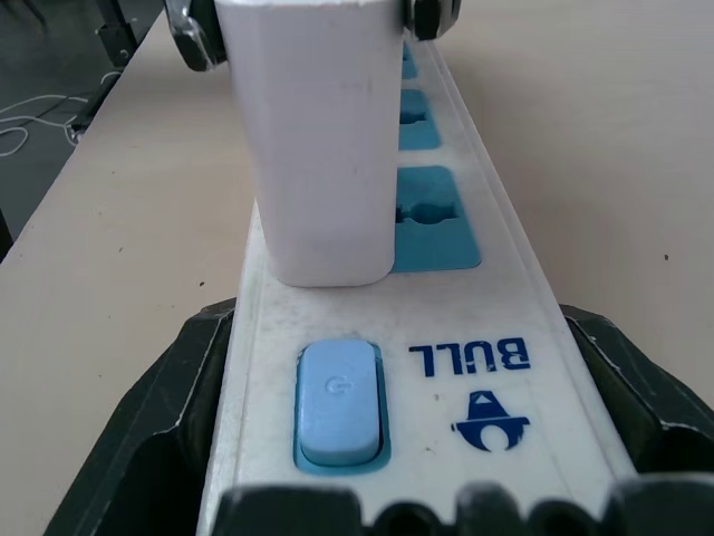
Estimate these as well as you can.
What's the distance between the power strip at (415, 334) and the spot at (273, 461) in inches? Just the number. It may not be in the frame, in which case answer 'None'.
1.1

Could you tell me how far apart the spot at (354, 190) and the spot at (646, 417) really are in inches? Just the number.
2.1

How much distance lies between the spot at (423, 365) and the spot at (209, 332), point to point in inches? Just the number.
1.4

